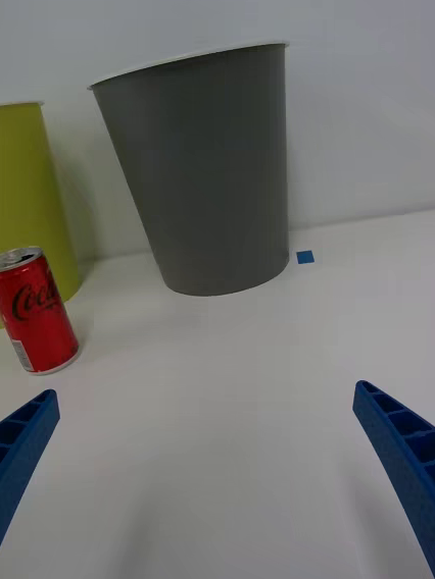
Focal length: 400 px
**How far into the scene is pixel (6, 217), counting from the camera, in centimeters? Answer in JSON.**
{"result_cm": 41.6}

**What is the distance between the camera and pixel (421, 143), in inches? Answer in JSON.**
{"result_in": 20.8}

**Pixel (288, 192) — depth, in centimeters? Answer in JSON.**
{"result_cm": 56.5}

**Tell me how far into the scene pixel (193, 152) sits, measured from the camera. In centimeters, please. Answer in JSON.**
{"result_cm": 36.4}

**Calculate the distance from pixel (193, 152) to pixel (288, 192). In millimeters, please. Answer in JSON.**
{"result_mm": 236}

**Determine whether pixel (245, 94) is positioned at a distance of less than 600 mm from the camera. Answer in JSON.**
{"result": true}

